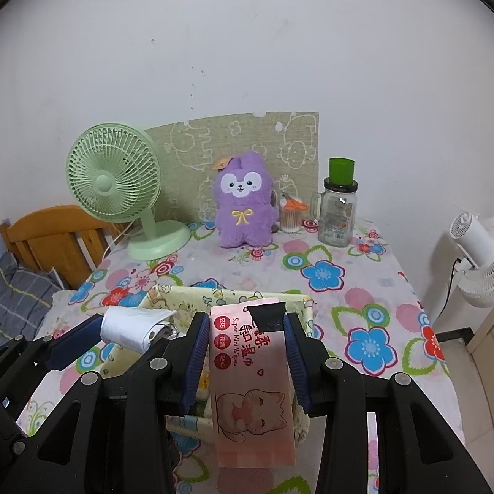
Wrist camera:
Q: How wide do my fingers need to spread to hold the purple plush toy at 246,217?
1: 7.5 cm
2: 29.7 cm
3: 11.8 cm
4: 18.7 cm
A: 3
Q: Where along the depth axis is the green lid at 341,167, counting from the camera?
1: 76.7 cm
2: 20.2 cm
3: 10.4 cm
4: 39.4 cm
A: 4
